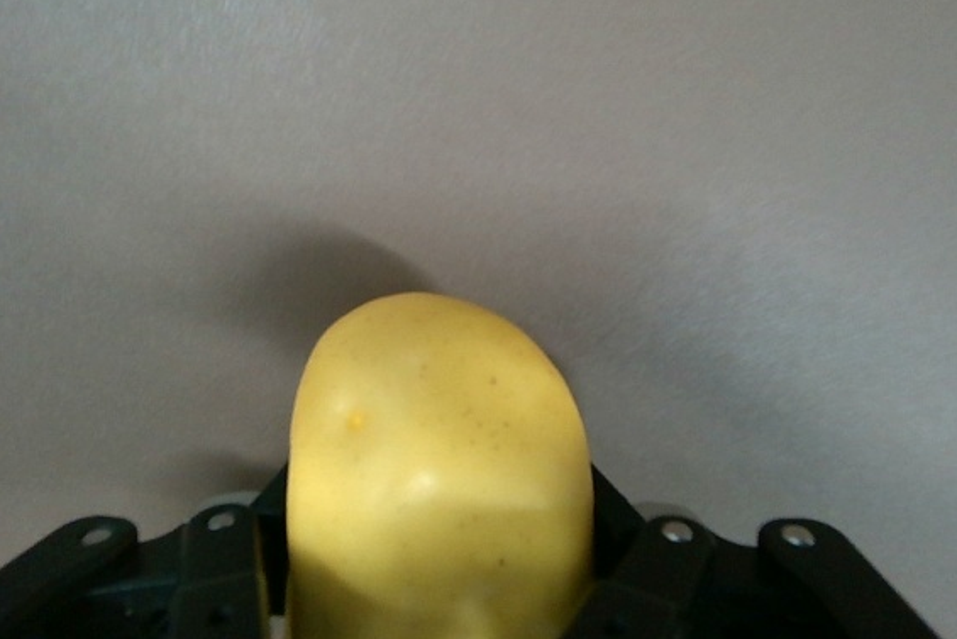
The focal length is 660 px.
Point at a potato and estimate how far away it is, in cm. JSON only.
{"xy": [439, 478], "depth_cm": 10.5}
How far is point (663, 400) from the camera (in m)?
0.161
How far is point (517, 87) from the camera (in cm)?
14.6
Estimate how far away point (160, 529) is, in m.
0.151
